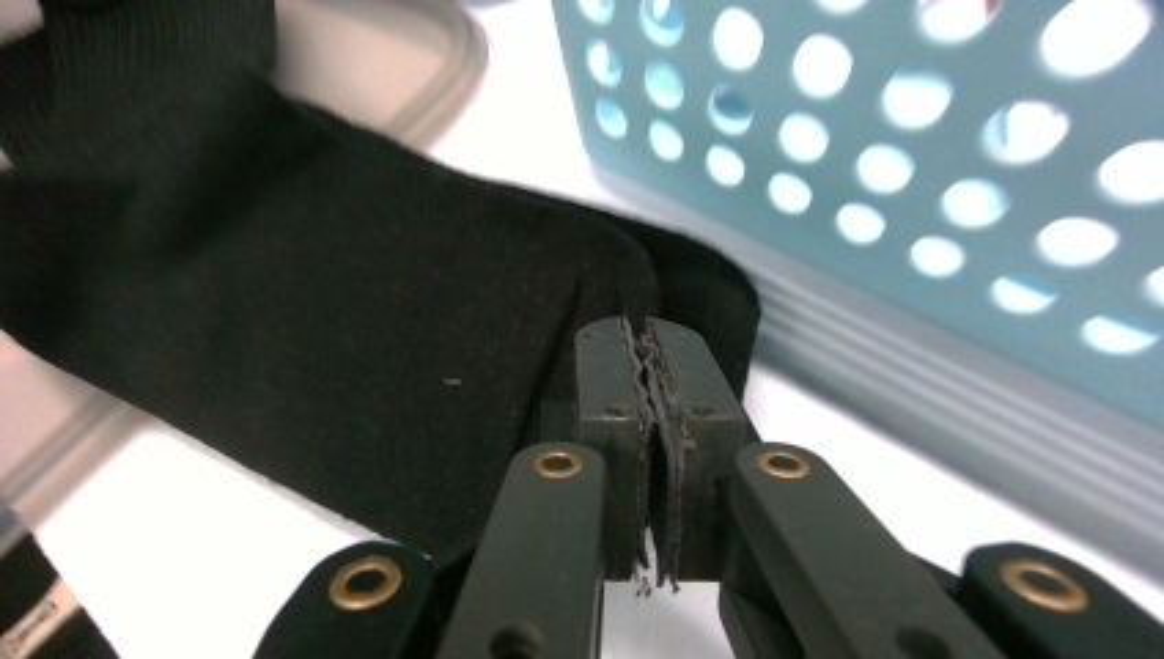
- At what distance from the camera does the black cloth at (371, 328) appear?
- about 5.3 in
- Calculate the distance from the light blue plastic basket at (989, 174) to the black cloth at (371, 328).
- about 4.8 in
